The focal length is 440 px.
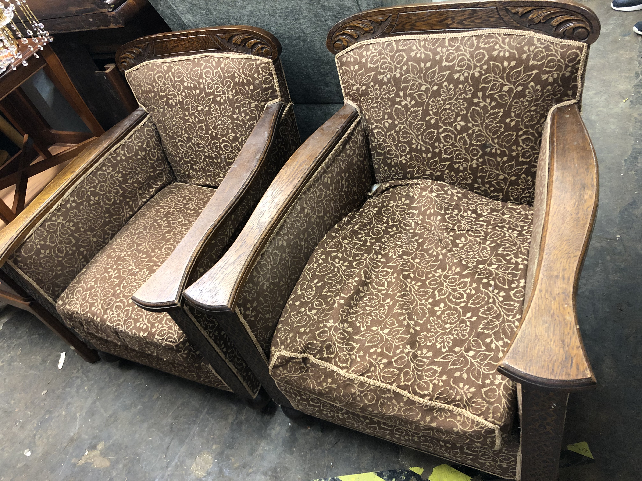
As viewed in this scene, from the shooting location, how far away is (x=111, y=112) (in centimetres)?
192

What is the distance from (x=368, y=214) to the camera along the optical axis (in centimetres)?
127

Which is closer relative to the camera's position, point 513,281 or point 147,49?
point 513,281

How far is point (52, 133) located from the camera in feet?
5.72

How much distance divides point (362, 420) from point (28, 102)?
5.56 feet

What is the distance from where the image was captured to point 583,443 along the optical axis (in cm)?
112

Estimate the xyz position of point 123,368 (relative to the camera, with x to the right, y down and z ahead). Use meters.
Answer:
(-0.74, 0.48, 1.64)

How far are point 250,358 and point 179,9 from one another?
1.15m

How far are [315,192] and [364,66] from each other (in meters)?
0.36

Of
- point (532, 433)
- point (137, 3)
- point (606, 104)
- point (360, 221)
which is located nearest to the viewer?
point (532, 433)

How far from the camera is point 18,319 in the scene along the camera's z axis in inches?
75.4

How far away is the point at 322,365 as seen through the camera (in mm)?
980

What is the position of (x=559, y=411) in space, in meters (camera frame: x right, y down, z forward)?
(0.39, 0.28, 0.72)

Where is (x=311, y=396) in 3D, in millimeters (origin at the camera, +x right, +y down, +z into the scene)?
(-23, 376, 1062)

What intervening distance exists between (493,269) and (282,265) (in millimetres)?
502

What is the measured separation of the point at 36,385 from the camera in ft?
5.42

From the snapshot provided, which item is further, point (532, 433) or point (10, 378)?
point (10, 378)

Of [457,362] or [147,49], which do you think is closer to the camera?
[457,362]

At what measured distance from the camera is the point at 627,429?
112 centimetres

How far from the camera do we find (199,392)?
4.96 feet

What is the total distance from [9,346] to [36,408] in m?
0.39

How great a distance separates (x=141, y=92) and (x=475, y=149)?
1.12m

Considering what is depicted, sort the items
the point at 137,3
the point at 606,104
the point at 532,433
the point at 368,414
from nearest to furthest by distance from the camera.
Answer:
1. the point at 532,433
2. the point at 368,414
3. the point at 137,3
4. the point at 606,104
